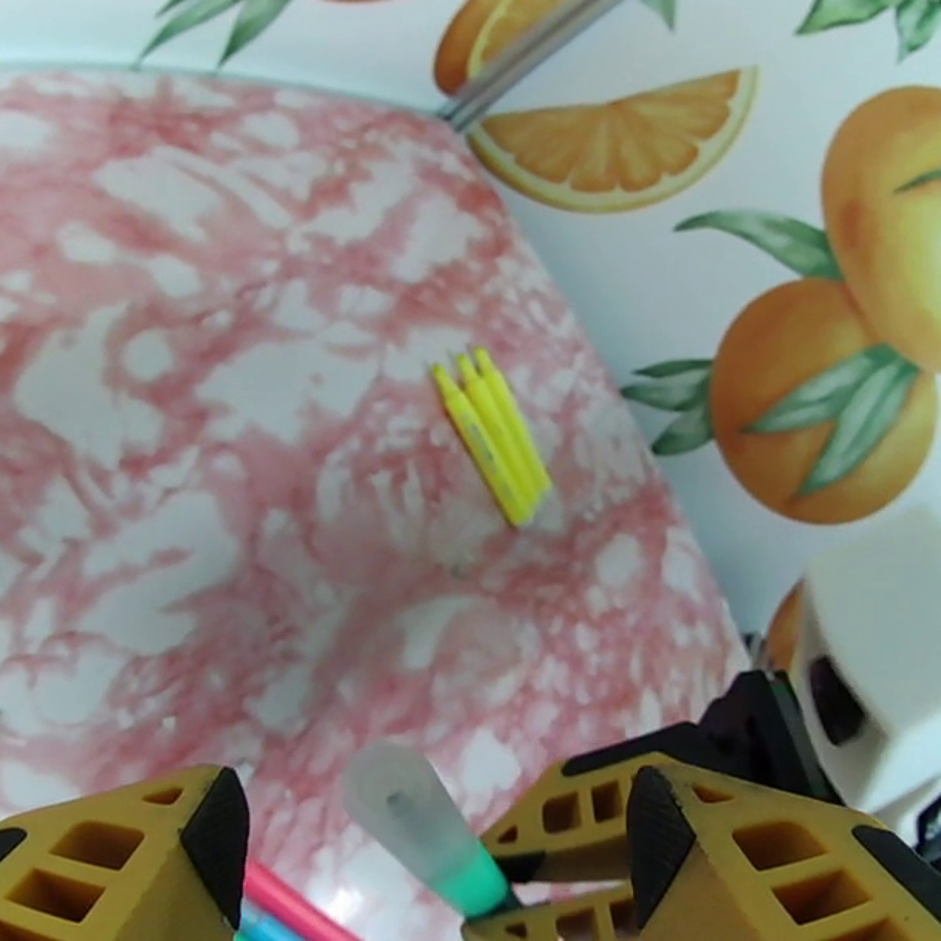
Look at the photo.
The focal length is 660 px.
Is the thin yellow marker at pixel (475, 387) located on the left relative to the gripper in this image? -> no
How far does the hand need to go straight ahead to be even with the yellow pen at pixel (488, 461)? I need it in metres. -> 0.328
How far must I push the gripper forward so the fingertips line up with the thin yellow marker at pixel (475, 387)? I need it in metres. -> 0.373
If you want to line up with the yellow pen at pixel (488, 461), is it a left or a right move? -> right
